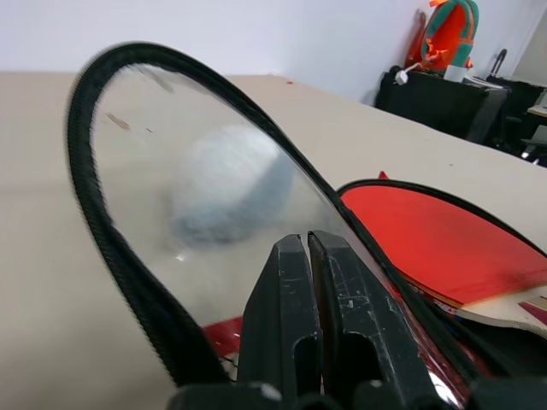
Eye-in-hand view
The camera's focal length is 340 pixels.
**Question:** what's the real distance the point at [403, 83] to the point at [401, 202]
**Answer:** 0.908 m

**Question:** what's the real distance the point at [338, 294] to the point at [332, 261]
**Answer:** 0.010 m

**Question:** what's the real distance the point at [388, 56] to the point at [461, 329]
**Answer:** 1.076 m

**Question:** What's the camera depth reading for the point at [338, 294]?
**Answer:** 0.066 m

**Question:** What distance separates the point at [461, 329] from the camera?
**Answer:** 0.165 m

**Question:** Need to know how much deeper the point at [403, 83] is than the point at [332, 261].
**Answer:** 0.953 m

**Question:** What's the camera depth reading for the point at [388, 56]?
**Answer:** 1.057 m

**Question:** Do you think the point at [401, 202] or the point at [398, 41] is closer to the camera?
**Answer:** The point at [401, 202]

